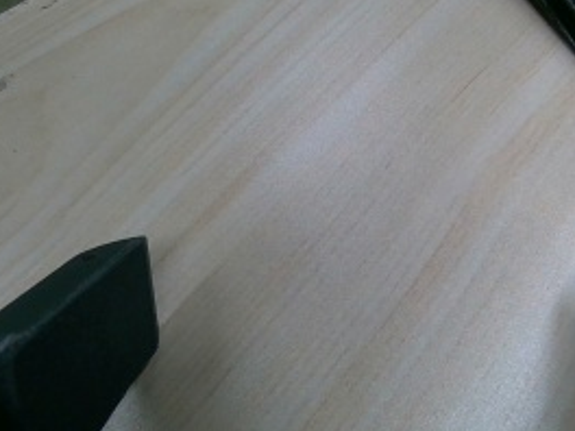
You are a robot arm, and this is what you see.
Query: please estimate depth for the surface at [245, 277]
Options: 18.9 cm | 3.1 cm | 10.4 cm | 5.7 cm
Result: 10.4 cm
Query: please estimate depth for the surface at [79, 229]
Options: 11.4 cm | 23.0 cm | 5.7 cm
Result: 11.4 cm
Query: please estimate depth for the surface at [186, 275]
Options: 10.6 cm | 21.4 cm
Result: 10.6 cm
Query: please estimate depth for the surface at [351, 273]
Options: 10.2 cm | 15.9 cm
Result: 10.2 cm
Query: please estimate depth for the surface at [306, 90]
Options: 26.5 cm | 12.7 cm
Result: 12.7 cm
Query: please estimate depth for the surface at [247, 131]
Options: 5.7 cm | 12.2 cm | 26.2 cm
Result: 12.2 cm
